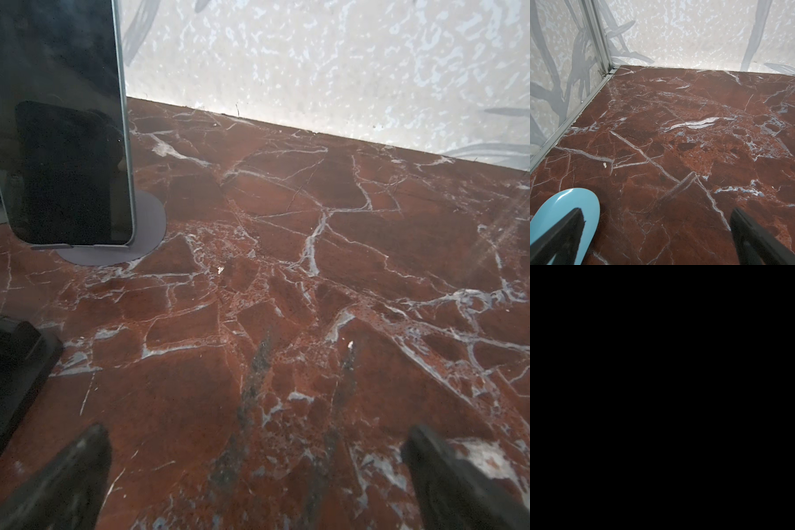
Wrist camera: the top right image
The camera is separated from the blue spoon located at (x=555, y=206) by 15.9 cm.
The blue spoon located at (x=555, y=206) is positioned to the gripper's left.
